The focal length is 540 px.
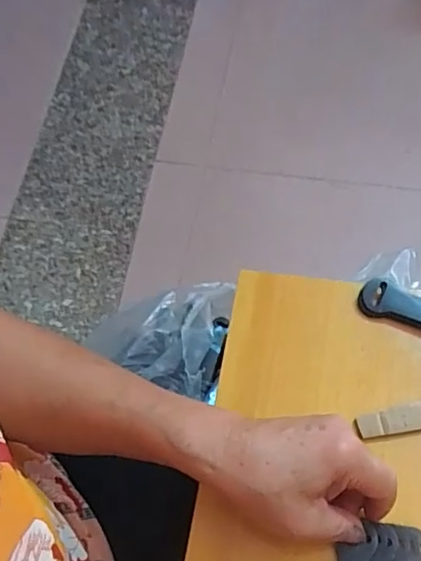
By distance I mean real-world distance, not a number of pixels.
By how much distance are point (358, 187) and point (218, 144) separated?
30.9 centimetres

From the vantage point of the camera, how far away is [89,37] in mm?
1498

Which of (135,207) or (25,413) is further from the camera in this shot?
(135,207)

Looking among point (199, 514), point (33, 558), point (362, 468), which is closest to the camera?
point (33, 558)

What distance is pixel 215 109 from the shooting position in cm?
131.9

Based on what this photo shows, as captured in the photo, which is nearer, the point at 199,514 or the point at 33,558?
the point at 33,558

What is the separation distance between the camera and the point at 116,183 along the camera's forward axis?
1218mm

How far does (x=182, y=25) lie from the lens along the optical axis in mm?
1474

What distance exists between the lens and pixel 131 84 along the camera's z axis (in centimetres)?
139.7

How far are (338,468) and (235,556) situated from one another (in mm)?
101

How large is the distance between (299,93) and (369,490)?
1.132m

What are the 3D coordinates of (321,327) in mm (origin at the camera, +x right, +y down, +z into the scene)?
(85, 37, 410)

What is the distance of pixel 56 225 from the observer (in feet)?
3.879

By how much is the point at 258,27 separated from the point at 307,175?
1.449 feet

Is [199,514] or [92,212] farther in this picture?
[92,212]

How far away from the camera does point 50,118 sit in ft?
4.418

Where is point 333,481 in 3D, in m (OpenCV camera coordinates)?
(0.066, 0.109, 0.275)

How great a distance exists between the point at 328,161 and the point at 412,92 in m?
0.250

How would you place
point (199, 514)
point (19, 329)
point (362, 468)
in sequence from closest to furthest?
point (362, 468)
point (199, 514)
point (19, 329)

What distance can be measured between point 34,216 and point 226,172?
388 millimetres

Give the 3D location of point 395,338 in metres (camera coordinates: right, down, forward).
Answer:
(0.140, 0.044, 0.399)

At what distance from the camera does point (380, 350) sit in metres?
0.397

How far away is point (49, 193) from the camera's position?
1.227 m
